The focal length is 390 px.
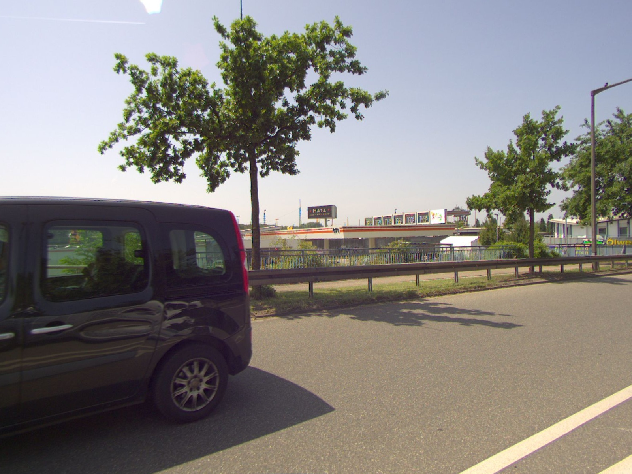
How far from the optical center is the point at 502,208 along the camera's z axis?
53.5ft

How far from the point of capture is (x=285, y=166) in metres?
9.65

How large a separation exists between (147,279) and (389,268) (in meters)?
7.81

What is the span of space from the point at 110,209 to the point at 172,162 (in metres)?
5.87

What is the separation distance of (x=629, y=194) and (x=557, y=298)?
1751 centimetres

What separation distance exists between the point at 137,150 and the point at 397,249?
453 inches

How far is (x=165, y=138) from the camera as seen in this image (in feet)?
27.1

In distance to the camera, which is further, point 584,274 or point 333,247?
point 584,274

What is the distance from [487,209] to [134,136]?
513 inches

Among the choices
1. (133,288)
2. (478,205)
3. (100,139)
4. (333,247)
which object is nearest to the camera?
(133,288)

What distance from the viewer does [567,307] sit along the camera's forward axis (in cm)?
894

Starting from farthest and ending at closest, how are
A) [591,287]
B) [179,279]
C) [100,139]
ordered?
[591,287], [100,139], [179,279]

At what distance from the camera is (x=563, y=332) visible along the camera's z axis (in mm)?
6587

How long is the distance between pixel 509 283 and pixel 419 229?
15.9 metres

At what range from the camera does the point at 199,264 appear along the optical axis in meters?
3.15

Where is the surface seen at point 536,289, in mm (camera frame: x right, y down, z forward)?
(6418, 1482, 11778)

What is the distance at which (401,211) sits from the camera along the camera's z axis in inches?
1358

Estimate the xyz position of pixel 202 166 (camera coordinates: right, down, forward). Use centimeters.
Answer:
(-317, -189, 1066)

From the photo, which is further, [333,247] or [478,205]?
[478,205]

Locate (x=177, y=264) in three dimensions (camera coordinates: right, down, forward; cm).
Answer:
(-124, 24, 338)

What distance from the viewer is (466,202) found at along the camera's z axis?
1591 centimetres

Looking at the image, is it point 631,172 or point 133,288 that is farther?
point 631,172

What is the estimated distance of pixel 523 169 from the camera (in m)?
17.3
